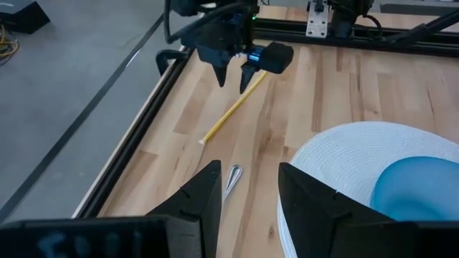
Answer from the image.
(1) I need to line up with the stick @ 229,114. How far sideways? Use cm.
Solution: Left by 1.5 centimeters.
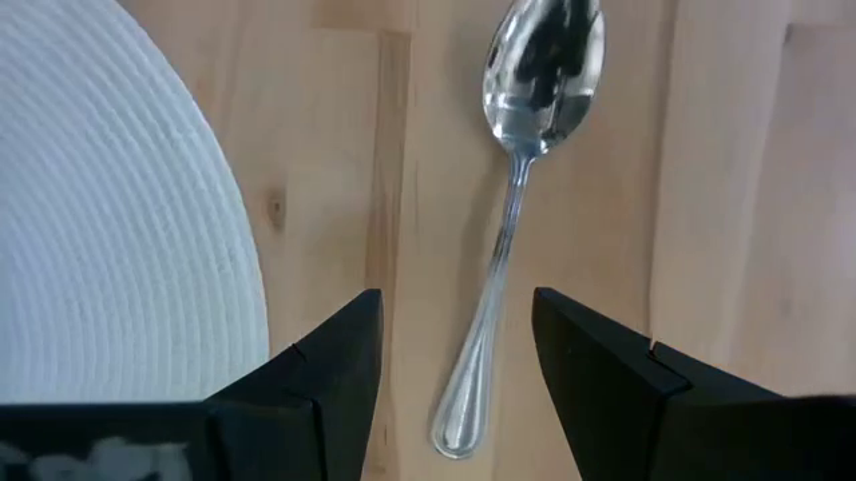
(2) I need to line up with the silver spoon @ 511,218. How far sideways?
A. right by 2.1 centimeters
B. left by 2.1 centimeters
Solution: A. right by 2.1 centimeters
